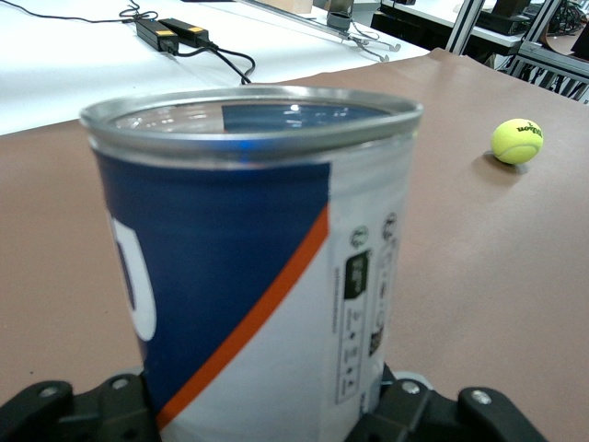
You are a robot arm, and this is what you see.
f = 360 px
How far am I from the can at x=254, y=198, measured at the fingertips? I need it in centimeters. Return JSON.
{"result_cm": 11.7}

